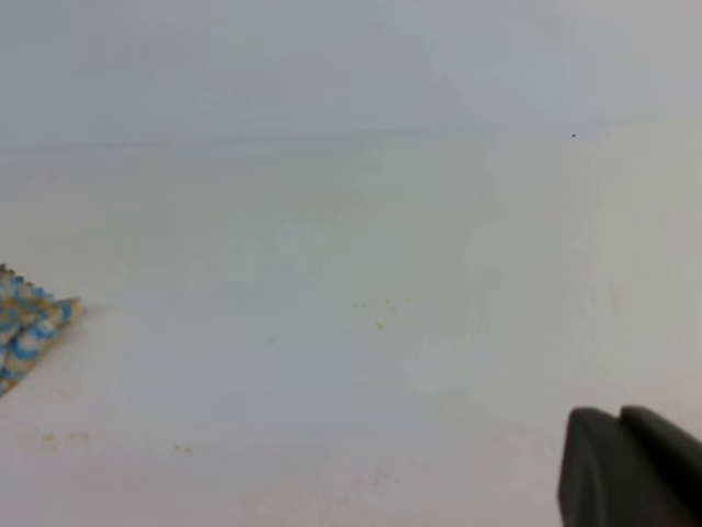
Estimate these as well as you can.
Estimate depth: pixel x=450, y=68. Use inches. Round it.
23

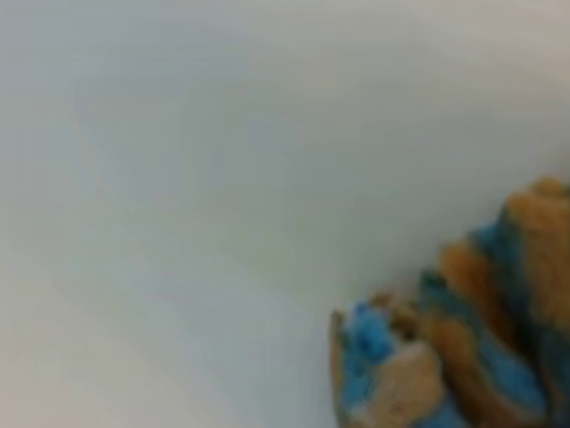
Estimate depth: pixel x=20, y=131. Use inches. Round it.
7

